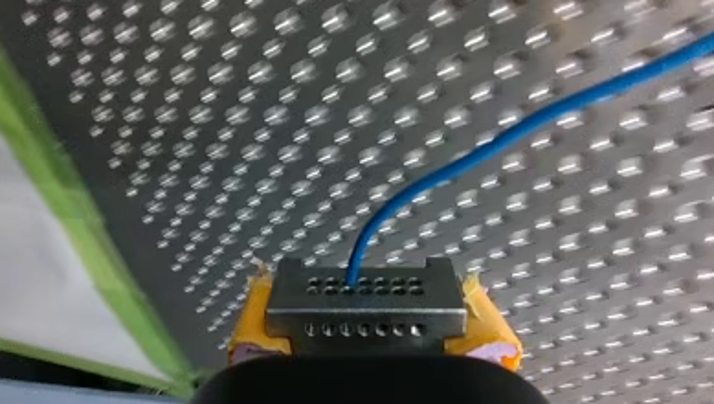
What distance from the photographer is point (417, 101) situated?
215 millimetres

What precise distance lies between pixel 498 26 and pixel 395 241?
0.116 meters

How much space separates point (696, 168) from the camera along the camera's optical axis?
194 mm

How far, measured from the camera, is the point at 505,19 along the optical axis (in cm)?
18.4

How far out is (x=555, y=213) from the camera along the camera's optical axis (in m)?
0.226

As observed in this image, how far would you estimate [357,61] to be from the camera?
0.699 feet

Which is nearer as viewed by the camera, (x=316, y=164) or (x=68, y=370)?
(x=316, y=164)

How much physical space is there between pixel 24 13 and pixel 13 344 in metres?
0.437

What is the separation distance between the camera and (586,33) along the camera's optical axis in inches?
7.03

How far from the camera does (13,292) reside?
1.561ft

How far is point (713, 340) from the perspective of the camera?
0.786 ft

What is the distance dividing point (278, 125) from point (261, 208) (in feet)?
0.187

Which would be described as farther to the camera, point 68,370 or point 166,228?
point 68,370

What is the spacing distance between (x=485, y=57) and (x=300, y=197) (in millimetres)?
117

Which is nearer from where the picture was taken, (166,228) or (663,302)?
(663,302)

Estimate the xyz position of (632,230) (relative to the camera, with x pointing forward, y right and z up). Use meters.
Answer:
(0.219, 0.108, -0.011)

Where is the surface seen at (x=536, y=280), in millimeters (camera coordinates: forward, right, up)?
(253, 82, -36)

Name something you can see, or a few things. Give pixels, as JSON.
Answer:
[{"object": "blue cable", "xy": [514, 131]}]
